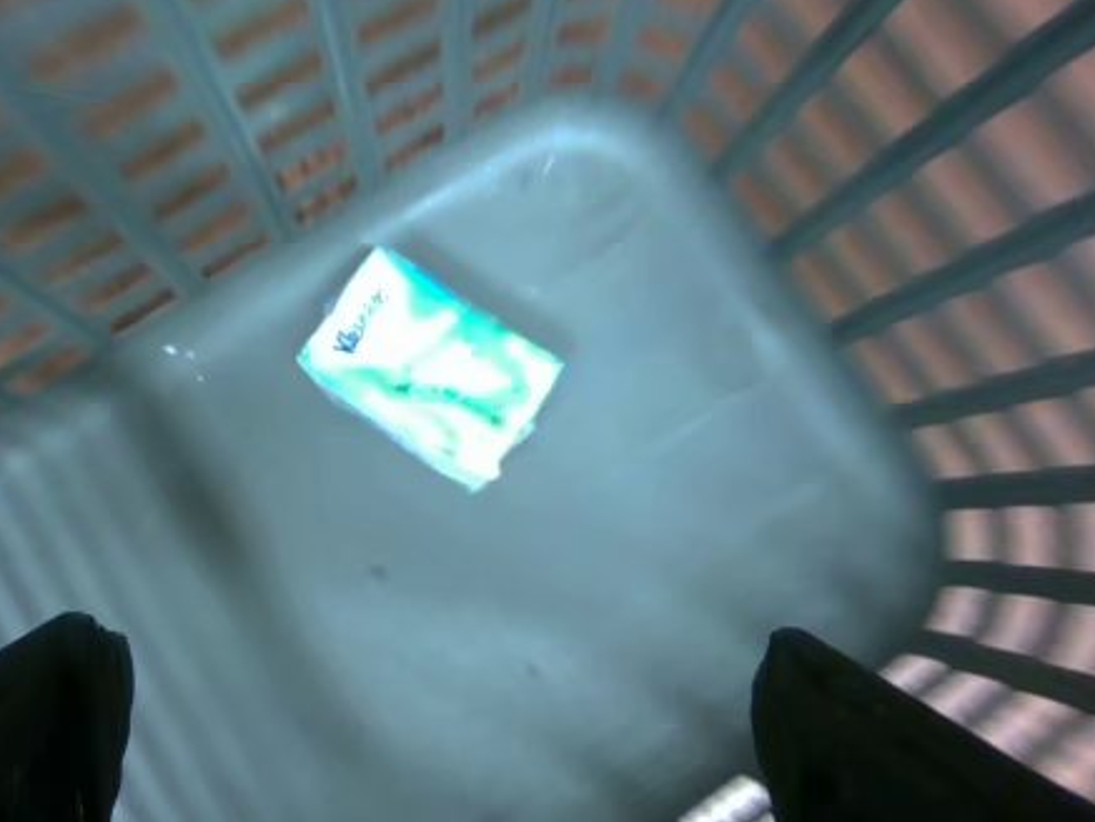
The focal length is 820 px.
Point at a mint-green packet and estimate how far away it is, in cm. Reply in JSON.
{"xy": [412, 359], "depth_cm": 26.9}
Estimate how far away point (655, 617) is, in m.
0.280
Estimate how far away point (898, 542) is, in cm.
28.0
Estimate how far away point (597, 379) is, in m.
0.295
